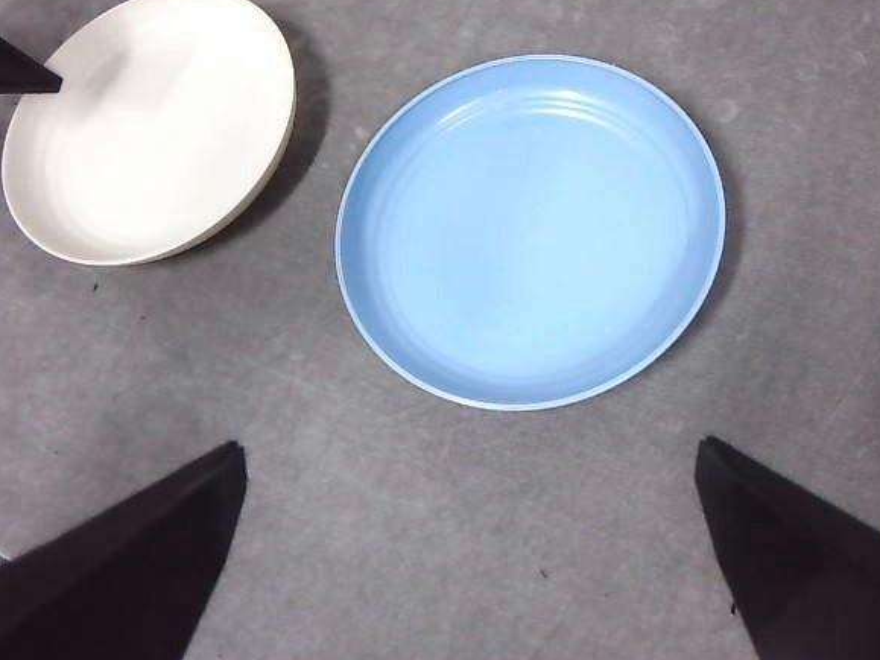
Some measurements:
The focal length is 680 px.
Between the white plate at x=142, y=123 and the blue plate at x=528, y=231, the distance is twenty-eight centimetres.
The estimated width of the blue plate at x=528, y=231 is twenty centimetres.
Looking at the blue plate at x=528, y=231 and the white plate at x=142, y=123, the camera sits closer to the blue plate.
